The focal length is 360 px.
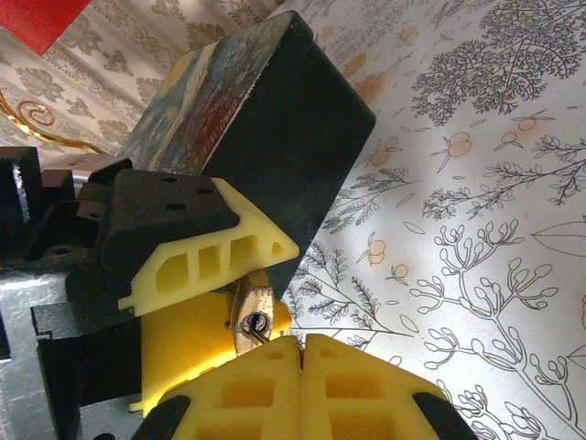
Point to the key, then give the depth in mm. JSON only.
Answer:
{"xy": [264, 328], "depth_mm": 123}

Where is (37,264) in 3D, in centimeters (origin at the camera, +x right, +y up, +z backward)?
(-5.7, -1.0, -7.8)

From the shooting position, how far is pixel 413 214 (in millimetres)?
183

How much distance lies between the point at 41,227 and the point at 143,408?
0.059 m

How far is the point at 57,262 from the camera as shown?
0.080 metres

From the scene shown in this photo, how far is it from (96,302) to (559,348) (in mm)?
144

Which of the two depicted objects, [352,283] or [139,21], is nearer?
[352,283]

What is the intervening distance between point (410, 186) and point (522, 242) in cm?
6.4

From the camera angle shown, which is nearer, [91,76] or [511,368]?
[511,368]

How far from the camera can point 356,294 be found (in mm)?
184

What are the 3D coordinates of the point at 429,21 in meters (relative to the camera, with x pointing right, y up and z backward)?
(0.093, 0.137, -0.246)

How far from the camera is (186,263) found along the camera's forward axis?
0.336 ft

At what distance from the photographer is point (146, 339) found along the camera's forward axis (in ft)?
0.398

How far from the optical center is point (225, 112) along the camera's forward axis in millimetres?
180

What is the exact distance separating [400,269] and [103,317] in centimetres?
13.1

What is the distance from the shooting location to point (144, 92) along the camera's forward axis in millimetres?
606

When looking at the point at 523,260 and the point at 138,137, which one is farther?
the point at 138,137

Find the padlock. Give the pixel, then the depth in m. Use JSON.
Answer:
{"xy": [249, 312], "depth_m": 0.117}

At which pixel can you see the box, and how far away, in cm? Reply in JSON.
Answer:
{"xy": [275, 128], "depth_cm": 18.3}

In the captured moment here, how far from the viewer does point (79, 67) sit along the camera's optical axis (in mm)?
573
